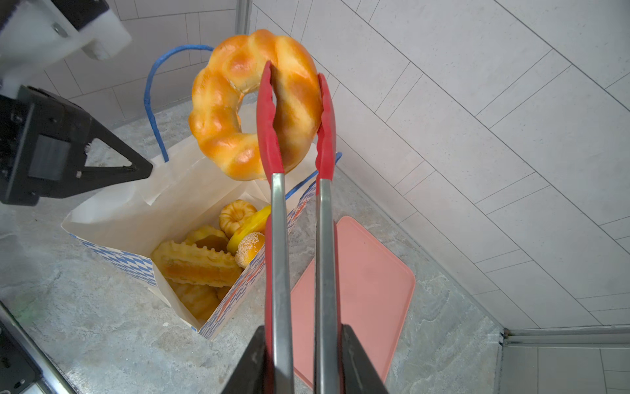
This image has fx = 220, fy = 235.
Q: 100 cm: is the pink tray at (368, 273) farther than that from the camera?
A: Nope.
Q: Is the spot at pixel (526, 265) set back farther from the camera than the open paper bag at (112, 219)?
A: Yep.
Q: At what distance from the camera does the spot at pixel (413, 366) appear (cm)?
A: ~52.3 cm.
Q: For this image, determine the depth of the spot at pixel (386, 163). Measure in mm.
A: ~642 mm.
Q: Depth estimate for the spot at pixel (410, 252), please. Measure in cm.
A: ~67.2 cm.
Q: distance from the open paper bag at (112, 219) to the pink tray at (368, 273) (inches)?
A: ~21.0 in.
